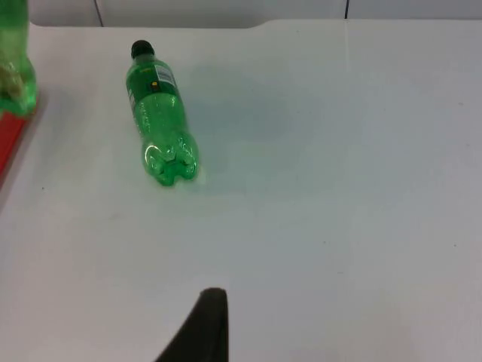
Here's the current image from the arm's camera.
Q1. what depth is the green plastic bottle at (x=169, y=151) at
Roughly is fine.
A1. It's about 48 cm away.

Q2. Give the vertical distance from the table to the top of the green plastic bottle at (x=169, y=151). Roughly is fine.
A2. Its top is 7 cm up.

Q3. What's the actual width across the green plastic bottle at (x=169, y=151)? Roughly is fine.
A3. My estimate is 6 cm.

